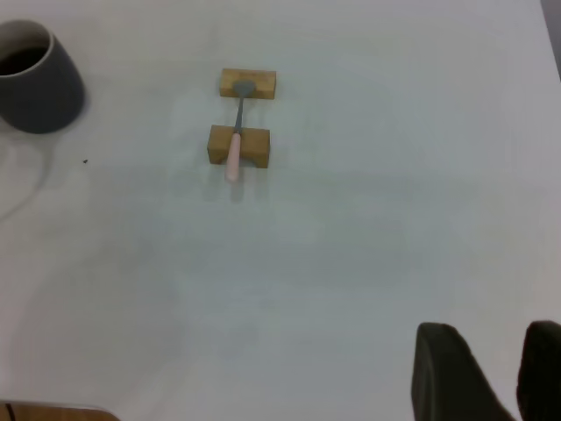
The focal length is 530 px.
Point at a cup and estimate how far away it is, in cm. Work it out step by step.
Pixel: (41, 85)
Edge pixels: (42, 25), (42, 132)
Size in pixels = 132 - 25 = 107 px
True size: about 10.4 cm
Distance from the camera = focal length * true size / size in pixels = 530 * 10.4 / 107 = 51.5 cm
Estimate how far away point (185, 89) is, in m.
0.60
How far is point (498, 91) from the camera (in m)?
0.61
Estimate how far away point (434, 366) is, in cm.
10.2
